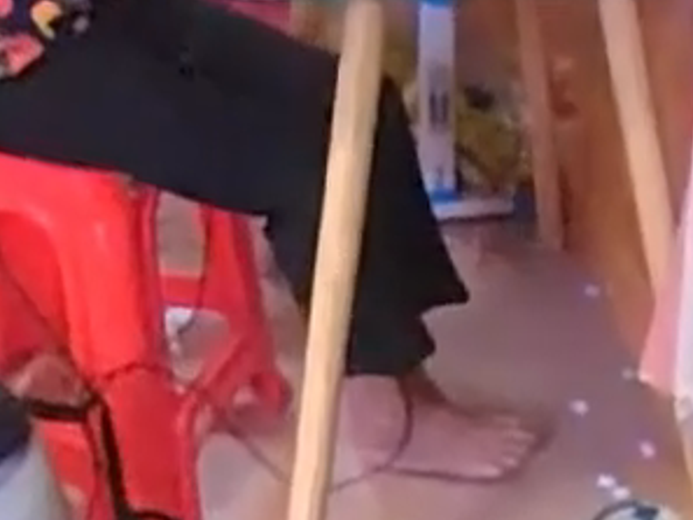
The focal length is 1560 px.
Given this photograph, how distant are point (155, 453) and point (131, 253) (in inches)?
8.93

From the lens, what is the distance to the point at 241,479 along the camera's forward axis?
185.6cm

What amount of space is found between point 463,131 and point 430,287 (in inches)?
31.99

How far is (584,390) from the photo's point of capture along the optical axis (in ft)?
7.057

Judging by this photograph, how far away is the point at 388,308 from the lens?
179.7 cm

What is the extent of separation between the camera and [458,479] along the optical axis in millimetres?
1928

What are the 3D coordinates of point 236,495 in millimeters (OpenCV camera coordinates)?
(-126, 274, 1860)

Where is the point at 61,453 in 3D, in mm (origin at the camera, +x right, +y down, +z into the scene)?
(-298, 203, 1692)

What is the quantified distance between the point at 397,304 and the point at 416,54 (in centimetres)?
74.5

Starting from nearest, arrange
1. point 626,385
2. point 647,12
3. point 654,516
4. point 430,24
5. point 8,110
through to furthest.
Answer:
1. point 647,12
2. point 8,110
3. point 654,516
4. point 626,385
5. point 430,24

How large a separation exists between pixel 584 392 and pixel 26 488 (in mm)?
922

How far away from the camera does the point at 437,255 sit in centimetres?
177.4

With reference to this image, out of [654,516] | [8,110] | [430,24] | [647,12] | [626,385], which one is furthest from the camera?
[430,24]

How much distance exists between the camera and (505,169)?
259.7 cm

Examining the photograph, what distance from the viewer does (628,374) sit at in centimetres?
214.0

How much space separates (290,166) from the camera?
165.5cm

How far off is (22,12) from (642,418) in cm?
101.7

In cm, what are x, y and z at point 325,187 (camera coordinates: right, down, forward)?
(-2.1, -7.4, 159.5)

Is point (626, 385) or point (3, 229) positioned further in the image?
point (626, 385)

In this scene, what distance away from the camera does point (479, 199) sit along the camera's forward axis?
2662 mm

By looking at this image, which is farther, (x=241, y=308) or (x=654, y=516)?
(x=241, y=308)

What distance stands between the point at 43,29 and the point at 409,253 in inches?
18.77

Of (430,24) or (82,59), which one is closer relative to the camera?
(82,59)
